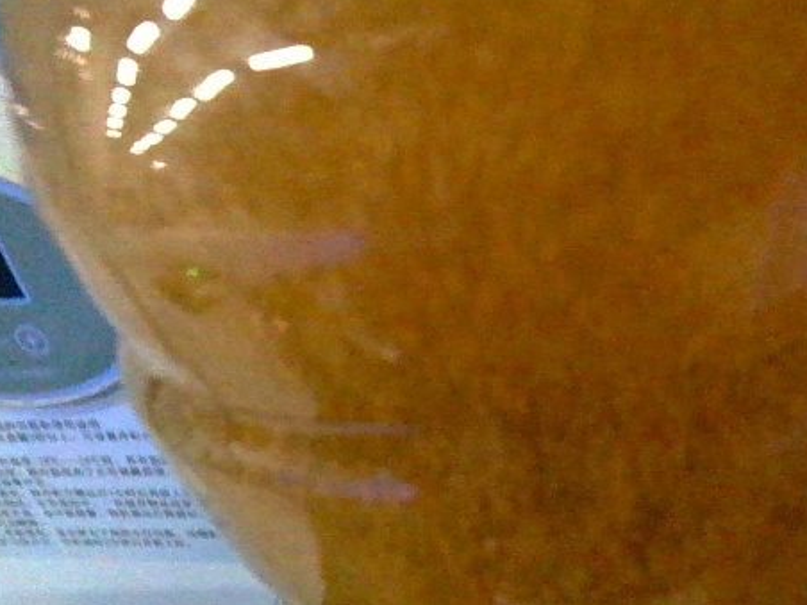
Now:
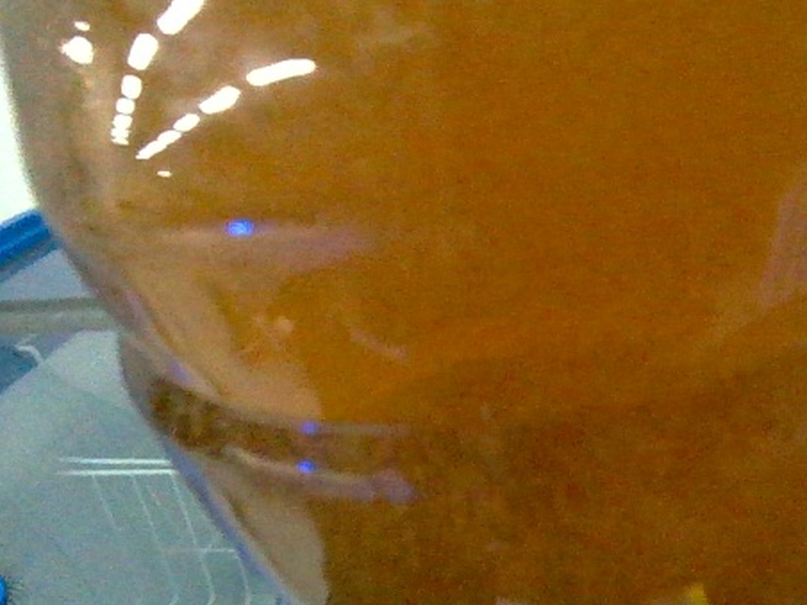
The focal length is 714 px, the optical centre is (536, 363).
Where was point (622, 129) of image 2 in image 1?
[625, 136]
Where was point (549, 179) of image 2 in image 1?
[553, 185]
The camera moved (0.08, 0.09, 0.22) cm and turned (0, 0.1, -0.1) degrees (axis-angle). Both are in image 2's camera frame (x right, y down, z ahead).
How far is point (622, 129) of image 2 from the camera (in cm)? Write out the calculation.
In image 1: (625, 136)
Lens distortion: small
Without the rotation = (625, 136) rotated by (0, -0.1, 0.1) degrees = (624, 136)
Disparity in y = 136 - 129 = 7 px, too small to triangulate
Estimated depth ~ 15.5 cm
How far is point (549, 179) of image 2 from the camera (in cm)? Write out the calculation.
In image 1: (553, 185)
Lens distortion: small
Without the rotation = (553, 185) rotated by (0, -0.1, 0.1) degrees = (552, 185)
Disparity in y = 185 - 179 = 6 px, too small to triangulate
Estimated depth ~ 15.5 cm
